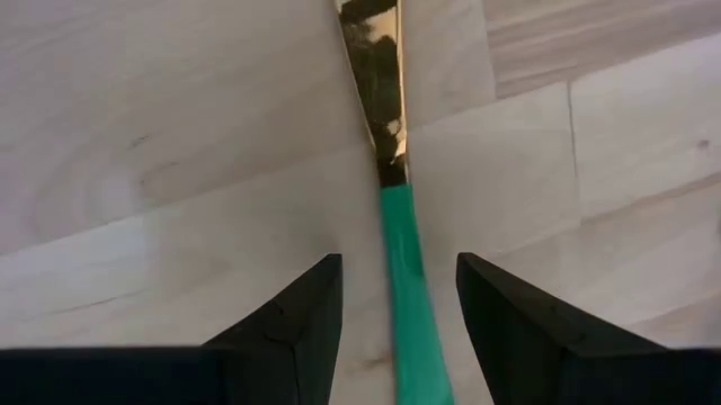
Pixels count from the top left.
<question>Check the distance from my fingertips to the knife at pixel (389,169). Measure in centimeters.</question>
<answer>3.0</answer>
